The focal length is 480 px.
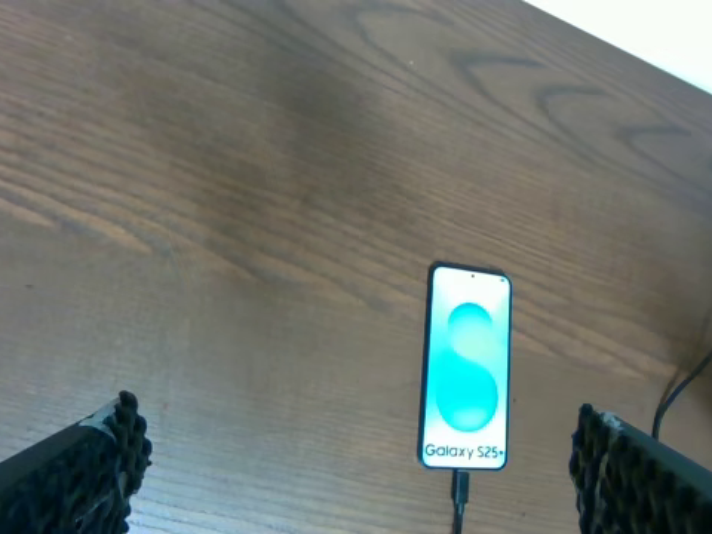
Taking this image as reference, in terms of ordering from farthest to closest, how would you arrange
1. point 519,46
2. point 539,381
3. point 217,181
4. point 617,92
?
point 617,92, point 519,46, point 539,381, point 217,181

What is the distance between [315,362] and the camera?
1.164 feet

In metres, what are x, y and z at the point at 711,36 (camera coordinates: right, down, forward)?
(0.368, -0.239, 0.488)

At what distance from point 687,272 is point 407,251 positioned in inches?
12.63

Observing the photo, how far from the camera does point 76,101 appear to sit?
0.336m

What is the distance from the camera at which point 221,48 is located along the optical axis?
1.236 ft

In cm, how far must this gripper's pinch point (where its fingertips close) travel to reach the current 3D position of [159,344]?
26.5

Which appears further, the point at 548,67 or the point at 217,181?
the point at 548,67

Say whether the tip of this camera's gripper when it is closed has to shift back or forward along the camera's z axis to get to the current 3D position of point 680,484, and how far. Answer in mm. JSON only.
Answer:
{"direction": "back", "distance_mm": 26}

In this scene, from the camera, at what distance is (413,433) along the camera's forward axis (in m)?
0.369

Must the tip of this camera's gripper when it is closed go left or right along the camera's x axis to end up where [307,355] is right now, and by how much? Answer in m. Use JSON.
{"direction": "left", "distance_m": 0.036}

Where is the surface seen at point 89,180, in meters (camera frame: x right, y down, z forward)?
(-0.182, -0.059, 0.329)

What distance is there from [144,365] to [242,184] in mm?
145

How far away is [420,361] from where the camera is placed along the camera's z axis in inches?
15.01

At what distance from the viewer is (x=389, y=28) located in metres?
0.430

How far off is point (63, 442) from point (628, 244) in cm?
51.1

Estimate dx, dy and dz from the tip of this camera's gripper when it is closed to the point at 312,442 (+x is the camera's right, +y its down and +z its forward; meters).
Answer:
(-0.032, 0.092, 0.249)

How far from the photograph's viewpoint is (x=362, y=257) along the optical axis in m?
0.381

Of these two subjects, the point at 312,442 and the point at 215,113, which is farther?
the point at 215,113

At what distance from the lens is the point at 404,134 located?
0.414 metres

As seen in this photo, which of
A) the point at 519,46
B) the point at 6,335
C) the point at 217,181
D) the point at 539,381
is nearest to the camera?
the point at 6,335

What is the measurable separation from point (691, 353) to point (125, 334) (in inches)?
20.31

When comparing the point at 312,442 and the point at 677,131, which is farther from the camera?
the point at 677,131

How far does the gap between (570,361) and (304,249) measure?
0.842 feet

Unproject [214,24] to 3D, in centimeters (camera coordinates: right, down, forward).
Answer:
(-11.1, -19.0, 37.8)

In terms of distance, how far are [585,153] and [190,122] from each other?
37.2cm

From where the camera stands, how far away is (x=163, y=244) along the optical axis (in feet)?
1.104
